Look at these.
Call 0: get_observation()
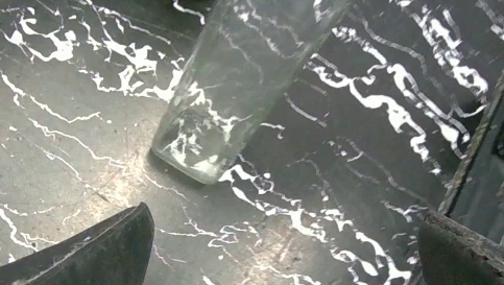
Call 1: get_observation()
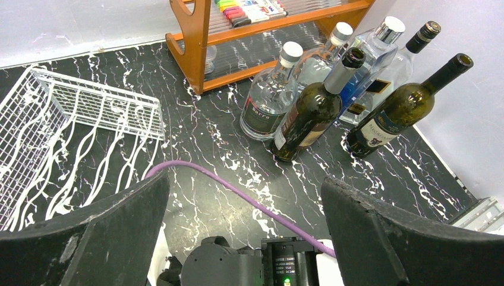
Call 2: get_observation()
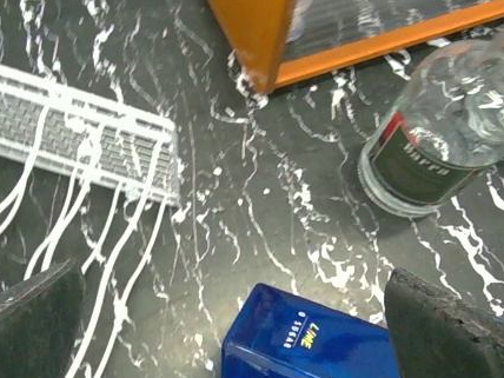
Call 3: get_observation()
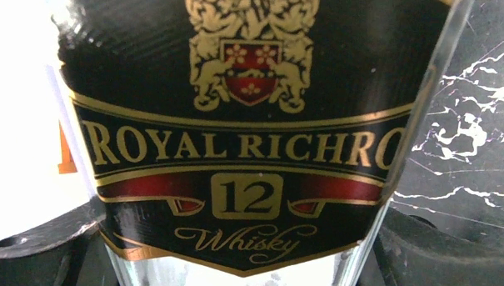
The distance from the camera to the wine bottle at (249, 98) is 5.3 cm.
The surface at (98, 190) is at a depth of 6.2 cm.
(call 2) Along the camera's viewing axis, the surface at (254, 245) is 45.2 cm out.
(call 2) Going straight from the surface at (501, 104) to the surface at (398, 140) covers 7.7 cm.
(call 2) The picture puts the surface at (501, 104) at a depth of 34.8 cm.
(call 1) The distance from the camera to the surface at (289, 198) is 54.4 cm.
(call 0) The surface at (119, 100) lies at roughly 33.3 cm from the camera.
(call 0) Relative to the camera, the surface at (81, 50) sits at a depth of 33.7 cm.
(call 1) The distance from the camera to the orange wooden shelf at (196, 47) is 49.7 cm.
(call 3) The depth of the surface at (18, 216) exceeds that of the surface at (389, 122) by 47.1 cm.
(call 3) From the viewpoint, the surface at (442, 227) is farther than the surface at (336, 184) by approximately 23.1 cm.
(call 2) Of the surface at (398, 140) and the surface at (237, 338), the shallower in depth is the surface at (237, 338).
